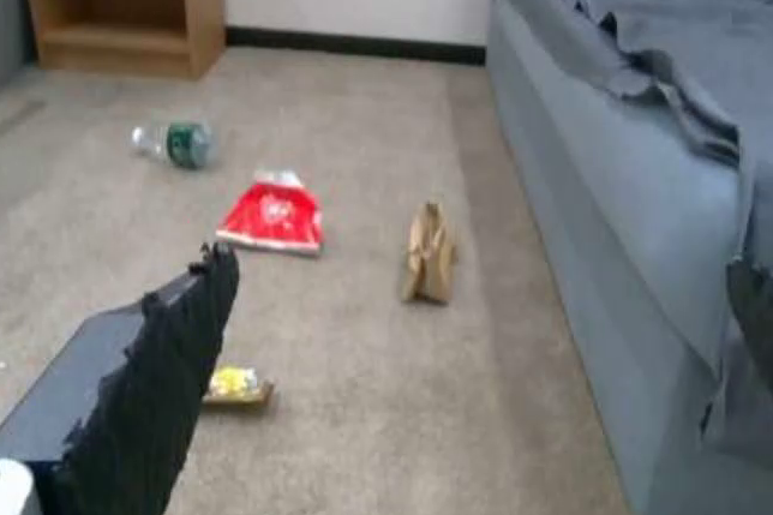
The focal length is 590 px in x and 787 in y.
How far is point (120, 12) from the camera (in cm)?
170.4
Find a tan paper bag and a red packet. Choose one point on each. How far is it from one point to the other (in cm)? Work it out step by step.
Tan paper bag: pixel (431, 251), depth ≈ 88.3 cm
Red packet: pixel (275, 215), depth ≈ 95.2 cm
Difference in the image plane ≈ 25.8 cm
Depth difference = 95.2 − 88.3 = 6.9 cm
Distance = √(difference in the image plane² + depth difference²) = √(25.8² + 6.9²) = 26.7 cm
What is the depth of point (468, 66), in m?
1.875
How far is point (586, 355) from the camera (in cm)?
76.8
